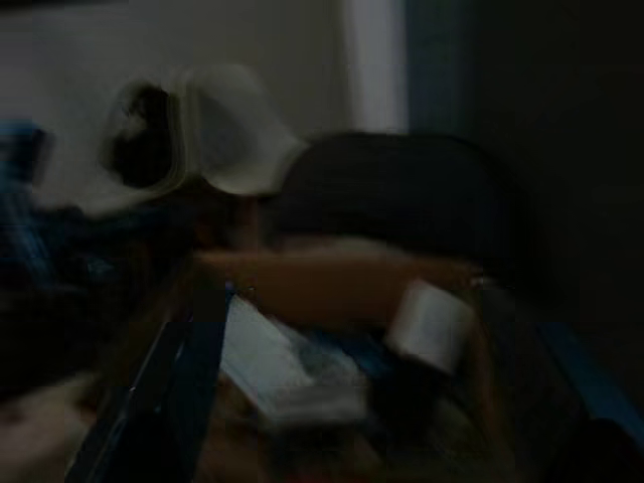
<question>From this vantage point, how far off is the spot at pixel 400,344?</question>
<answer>503 mm from the camera.</answer>
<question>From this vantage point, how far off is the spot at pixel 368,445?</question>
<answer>421 mm from the camera.</answer>
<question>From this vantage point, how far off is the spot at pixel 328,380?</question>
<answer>488 mm from the camera.</answer>
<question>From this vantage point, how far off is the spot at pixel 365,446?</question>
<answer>420 mm from the camera.</answer>
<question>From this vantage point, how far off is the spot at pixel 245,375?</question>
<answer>522 mm from the camera.</answer>
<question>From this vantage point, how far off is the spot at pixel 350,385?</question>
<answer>469 mm from the camera.</answer>
